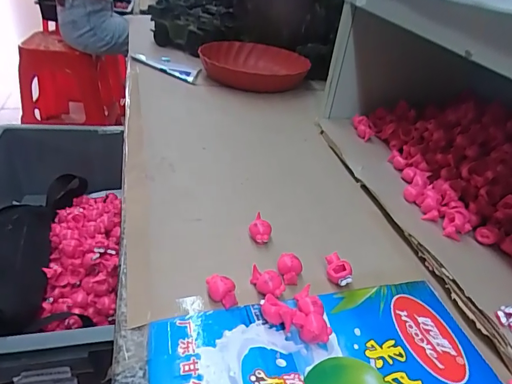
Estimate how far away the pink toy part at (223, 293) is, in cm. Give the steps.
Endpoints: (224, 275), (224, 308)
Physical size: about 3.1 cm
Size in pixels = 308 - 275 = 33 px
Focal length: about 390 px
Distance = focal length * physical size / size in pixels = 390 * 3.1 / 33 = 36.6 cm
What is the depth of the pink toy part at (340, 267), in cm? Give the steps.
Endpoints: (336, 252), (336, 285)
Physical size: about 3.5 cm
Size in pixels = 285 - 252 = 33 px
Distance = focal length * physical size / size in pixels = 390 * 3.5 / 33 = 41.4 cm
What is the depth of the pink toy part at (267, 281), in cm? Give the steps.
Endpoints: (250, 277), (285, 288)
Physical size: about 3.6 cm
Size in pixels = sqrt((285 - 250)^2 + (288 - 277)^2) = 37 px
Distance = focal length * physical size / size in pixels = 390 * 3.6 / 37 = 37.9 cm
